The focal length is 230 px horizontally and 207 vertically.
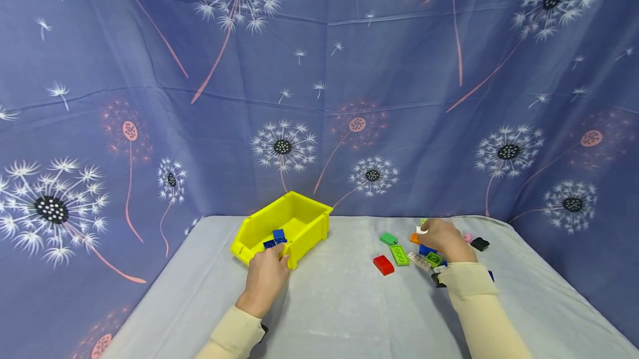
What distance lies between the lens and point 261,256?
0.467m

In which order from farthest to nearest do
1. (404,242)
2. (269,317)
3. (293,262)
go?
(404,242) > (293,262) > (269,317)

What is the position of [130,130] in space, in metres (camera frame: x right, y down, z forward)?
(-0.372, -0.111, 0.471)

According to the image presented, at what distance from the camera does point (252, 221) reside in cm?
62.2

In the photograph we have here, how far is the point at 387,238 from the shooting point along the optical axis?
679mm

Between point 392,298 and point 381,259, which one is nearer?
point 392,298

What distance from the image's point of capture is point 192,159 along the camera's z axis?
0.674 meters

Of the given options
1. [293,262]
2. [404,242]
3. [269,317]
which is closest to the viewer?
[269,317]

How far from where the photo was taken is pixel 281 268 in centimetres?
46.6

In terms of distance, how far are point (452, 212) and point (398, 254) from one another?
11.75 inches

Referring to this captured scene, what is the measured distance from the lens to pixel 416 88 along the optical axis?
542 mm

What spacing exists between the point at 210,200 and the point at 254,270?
41.2cm

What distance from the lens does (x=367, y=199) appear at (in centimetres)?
74.5

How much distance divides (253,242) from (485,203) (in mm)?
748

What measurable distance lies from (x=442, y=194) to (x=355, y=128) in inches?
15.24

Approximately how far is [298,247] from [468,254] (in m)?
0.361

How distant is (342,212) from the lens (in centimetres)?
78.3

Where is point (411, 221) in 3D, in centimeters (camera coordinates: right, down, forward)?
(32.2, 15.3, 76.5)

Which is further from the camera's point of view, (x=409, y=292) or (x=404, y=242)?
(x=404, y=242)

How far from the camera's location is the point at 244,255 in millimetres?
601

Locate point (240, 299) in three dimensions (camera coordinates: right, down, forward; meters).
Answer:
(-0.131, 0.237, 0.416)

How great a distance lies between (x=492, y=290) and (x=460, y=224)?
393mm

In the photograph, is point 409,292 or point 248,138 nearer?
point 409,292
